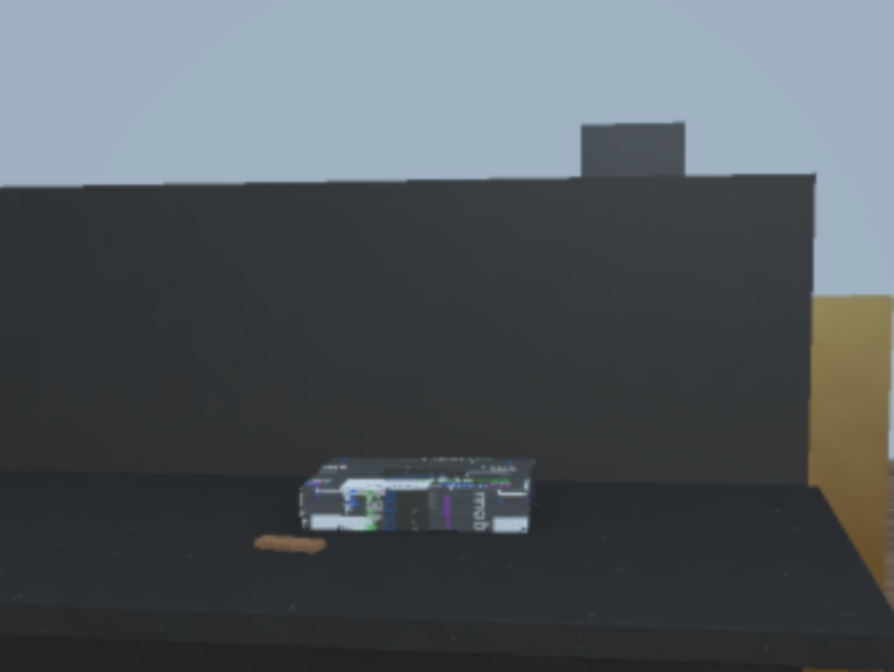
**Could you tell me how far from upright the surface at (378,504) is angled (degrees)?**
0 deg

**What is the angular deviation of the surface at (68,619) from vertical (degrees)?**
2 deg

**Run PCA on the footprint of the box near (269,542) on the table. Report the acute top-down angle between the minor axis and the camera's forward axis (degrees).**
21 deg

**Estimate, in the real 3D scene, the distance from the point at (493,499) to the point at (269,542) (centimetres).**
21.9 cm

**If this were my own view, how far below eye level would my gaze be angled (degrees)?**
5 deg

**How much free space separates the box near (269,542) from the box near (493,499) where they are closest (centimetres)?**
5.7 cm

